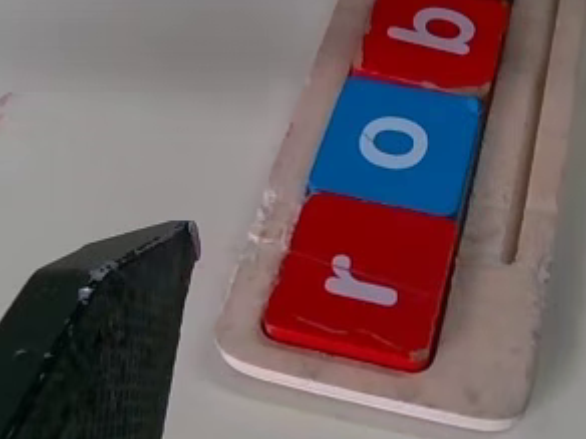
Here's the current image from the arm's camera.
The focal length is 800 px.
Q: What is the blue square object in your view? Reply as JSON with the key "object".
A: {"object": "letter tile"}
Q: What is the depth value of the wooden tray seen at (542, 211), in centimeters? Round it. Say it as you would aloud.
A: sixteen centimetres
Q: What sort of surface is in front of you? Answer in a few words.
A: A plain, whitish flat surface.
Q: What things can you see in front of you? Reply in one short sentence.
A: I can see a wooden tray holding red and blue letter tiles, and part of a dark gripper finger.
